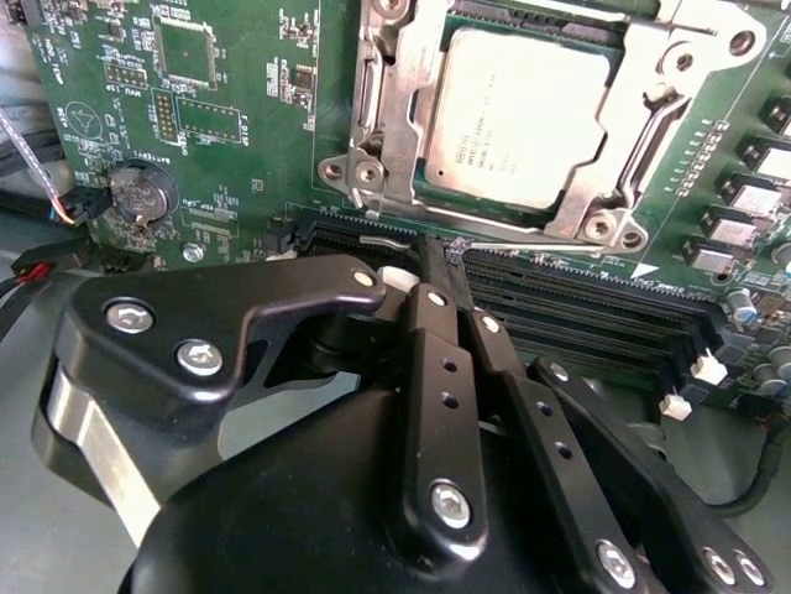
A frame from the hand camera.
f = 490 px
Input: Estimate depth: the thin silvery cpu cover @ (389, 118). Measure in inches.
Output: 5.2 in
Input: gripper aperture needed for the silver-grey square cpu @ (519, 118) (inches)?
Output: 1.7 in
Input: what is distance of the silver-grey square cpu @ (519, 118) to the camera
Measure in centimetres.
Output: 12.5 cm
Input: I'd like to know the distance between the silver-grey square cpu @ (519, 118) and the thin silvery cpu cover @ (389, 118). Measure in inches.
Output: 1.3 in
